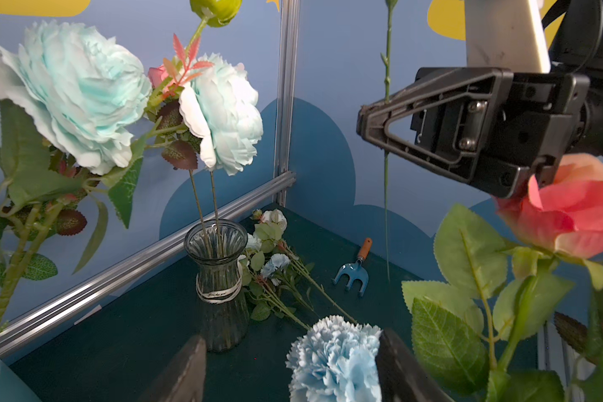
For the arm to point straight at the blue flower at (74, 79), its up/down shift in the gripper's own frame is 7 cm up.
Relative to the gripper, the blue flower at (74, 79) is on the left.
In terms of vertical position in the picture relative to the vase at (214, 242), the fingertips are further down.
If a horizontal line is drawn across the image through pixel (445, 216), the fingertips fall below it.
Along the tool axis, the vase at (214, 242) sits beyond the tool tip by 29 cm.
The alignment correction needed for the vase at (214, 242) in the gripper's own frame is 12 cm left and 20 cm down.
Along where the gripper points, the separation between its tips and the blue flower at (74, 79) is 7 cm.
